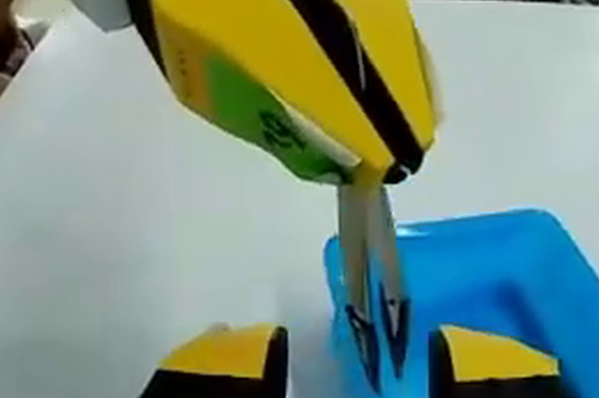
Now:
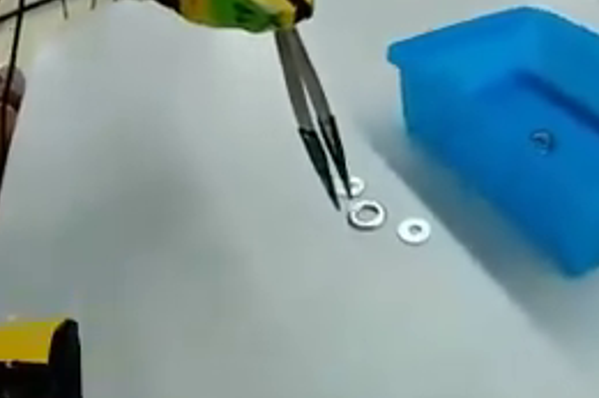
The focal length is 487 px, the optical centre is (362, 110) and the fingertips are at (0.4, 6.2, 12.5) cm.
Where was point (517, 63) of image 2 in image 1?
[504, 273]
